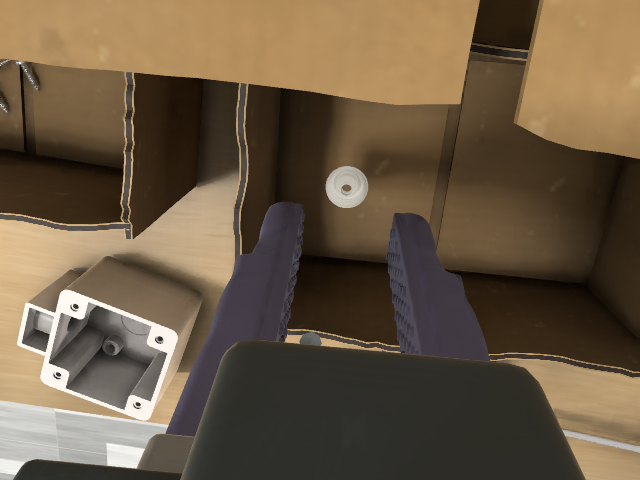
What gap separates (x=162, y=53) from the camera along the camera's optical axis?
0.111m

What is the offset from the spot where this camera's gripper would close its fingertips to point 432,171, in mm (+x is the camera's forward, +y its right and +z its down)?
(56, 41, -27)

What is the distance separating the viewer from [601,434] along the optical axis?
0.842 ft

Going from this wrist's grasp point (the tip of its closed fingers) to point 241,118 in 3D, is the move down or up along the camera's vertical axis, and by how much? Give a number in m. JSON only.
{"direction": "up", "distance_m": 0.034}

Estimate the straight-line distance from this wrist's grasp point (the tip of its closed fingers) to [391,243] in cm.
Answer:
1.7

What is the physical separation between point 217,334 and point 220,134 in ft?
0.478

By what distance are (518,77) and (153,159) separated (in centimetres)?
14.7

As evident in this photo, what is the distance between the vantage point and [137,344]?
26.8 centimetres

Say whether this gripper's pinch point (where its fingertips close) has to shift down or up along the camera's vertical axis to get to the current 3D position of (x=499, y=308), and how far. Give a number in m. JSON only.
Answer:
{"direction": "down", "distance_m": 0.031}

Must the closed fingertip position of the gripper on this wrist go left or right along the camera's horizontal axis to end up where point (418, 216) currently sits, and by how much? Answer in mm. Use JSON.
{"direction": "right", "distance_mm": 23}

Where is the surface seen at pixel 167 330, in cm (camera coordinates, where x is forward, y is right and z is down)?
(22.3, -6.7, 4.0)

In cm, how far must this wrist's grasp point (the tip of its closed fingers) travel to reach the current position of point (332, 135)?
6.8

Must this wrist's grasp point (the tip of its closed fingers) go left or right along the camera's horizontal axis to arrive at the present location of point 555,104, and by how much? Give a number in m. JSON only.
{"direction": "right", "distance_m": 0.040}

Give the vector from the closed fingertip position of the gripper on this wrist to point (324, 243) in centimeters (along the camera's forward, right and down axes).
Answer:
(7.2, -0.7, 0.5)

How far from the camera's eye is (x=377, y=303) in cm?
20.7

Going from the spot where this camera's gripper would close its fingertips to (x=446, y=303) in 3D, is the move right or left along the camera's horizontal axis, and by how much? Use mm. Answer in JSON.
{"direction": "right", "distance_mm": 20}

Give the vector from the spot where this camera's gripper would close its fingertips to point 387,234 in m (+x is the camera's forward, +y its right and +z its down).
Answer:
(0.068, 0.023, 0.000)

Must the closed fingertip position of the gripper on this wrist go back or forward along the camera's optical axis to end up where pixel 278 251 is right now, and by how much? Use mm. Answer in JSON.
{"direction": "back", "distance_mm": 35}

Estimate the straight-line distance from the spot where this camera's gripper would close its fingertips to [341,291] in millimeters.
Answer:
52

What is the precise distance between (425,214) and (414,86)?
0.128 meters
